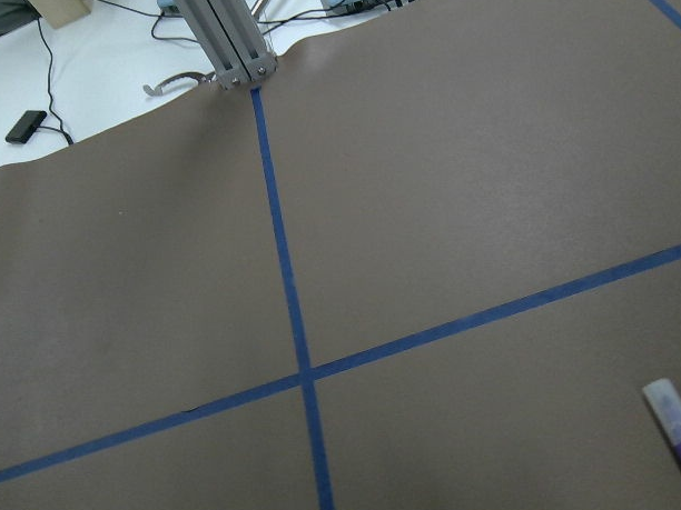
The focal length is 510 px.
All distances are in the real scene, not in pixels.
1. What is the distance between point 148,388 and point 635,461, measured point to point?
Straight line: 13.7 in.
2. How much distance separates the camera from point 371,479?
Roughly 13.1 in.
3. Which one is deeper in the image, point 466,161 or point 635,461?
Point 466,161 is farther.
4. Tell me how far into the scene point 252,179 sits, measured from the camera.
Around 19.3 in.
